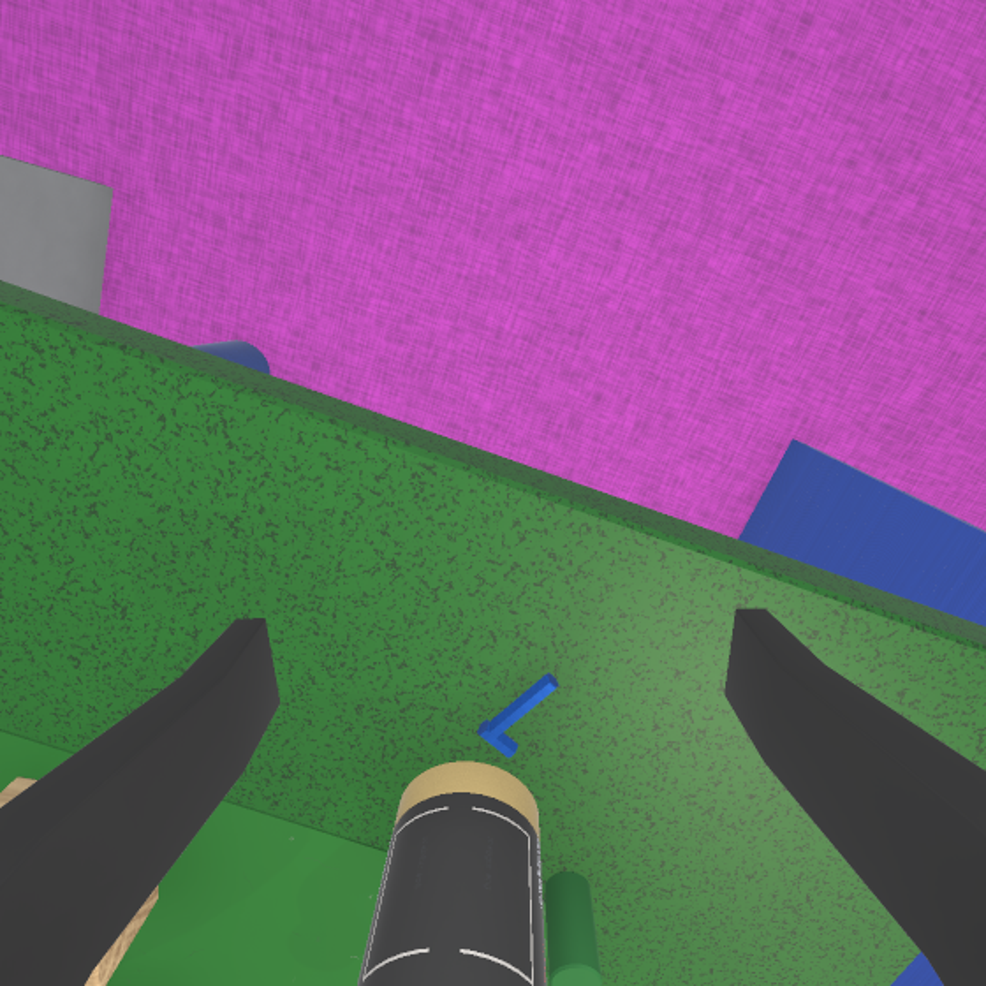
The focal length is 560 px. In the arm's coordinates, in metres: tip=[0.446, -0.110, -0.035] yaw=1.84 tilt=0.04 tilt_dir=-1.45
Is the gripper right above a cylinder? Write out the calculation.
Cylinder: at (571, 932)
Spot straight below the gripper: (505, 545)
Offset right in the image: about 0.024 m
Offset up in the image: about -0.151 m
Image right, in the arm's axes = (cos(yaw), sin(yaw)) = (cos(1.84), sin(1.84)) = (-0.266, 0.964)
Image up, in the arm's axes = (-sin(yaw), cos(yaw)) = (-0.964, -0.266)
Move = offset right * image right + offset up * image up = 0.024 * (-0.266, 0.964) + (-0.151) * (-0.964, -0.266) = (0.139, 0.063) m
New position = tip + move = (0.446, -0.110) + (0.139, 0.063) = (0.585, -0.047) m
Distance to move = sqrt(0.139^2 + 0.063^2) = 0.153 m
Lined up (within 0.02 m)? 0.153 >= 0.02, so no
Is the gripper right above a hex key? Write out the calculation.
Hex key: at (515, 715)
Spot straight below the gripper: (505, 545)
Offset right in the image: about 0.003 m
Offset up in the image: about -0.066 m
Image right, in the arm's axes = (cos(yaw), sin(yaw)) = (cos(1.84), sin(1.84)) = (-0.266, 0.964)
Image up, in the arm's axes = (-sin(yaw), cos(yaw)) = (-0.964, -0.266)
Move = offset right * image right + offset up * image up = 0.003 * (-0.266, 0.964) + (-0.066) * (-0.964, -0.266) = (0.063, 0.020) m
New position = tip + move = (0.446, -0.110) + (0.063, 0.020) = (0.509, -0.090) m
Distance to move = sqrt(0.063^2 + 0.020^2) = 0.066 m
Lined up (within 0.02 m)? 0.066 >= 0.02, so no
